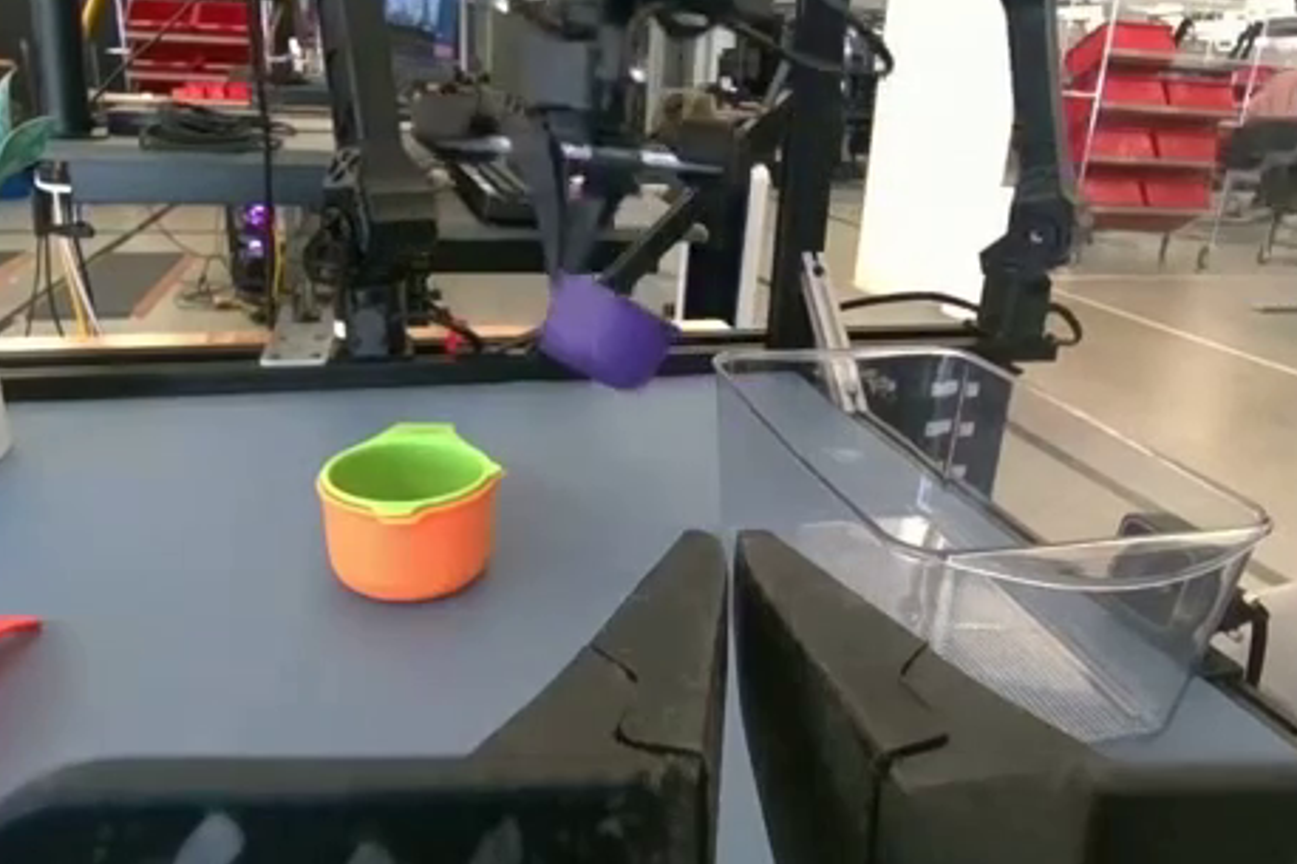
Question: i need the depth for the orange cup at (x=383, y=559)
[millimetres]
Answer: 416

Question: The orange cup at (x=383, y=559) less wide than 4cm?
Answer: no

